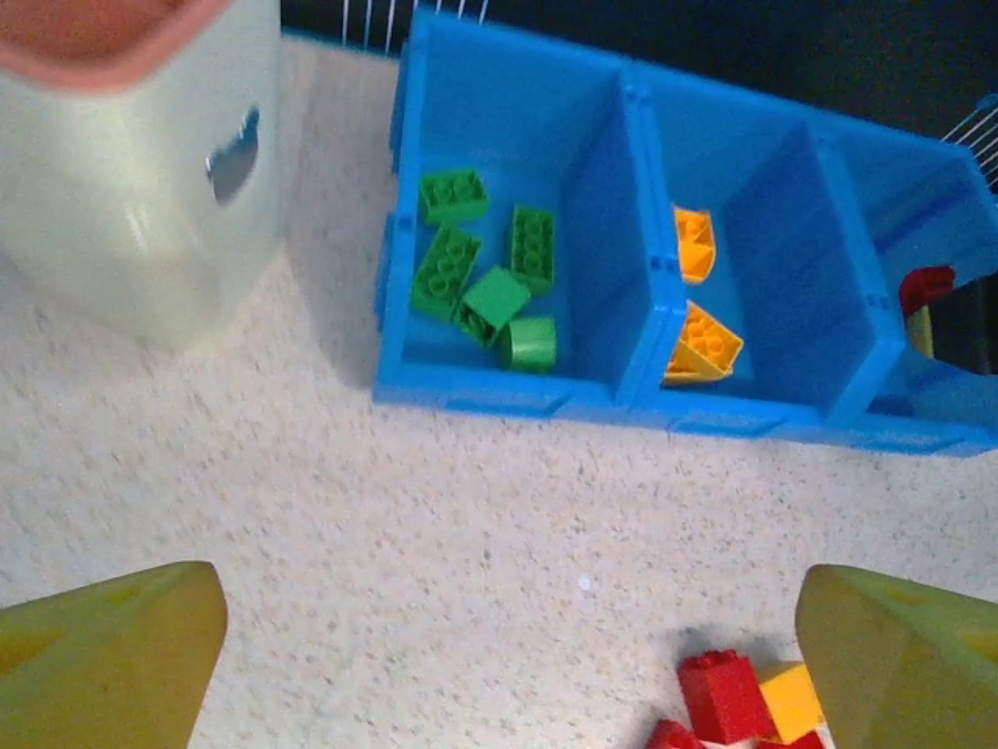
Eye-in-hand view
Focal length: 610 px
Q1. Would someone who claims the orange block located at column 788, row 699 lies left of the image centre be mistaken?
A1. Yes.

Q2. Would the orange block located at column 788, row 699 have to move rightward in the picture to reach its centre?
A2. No.

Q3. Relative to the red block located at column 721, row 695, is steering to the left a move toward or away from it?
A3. Away from.

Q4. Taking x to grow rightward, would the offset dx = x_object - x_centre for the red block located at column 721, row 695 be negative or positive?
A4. Positive.

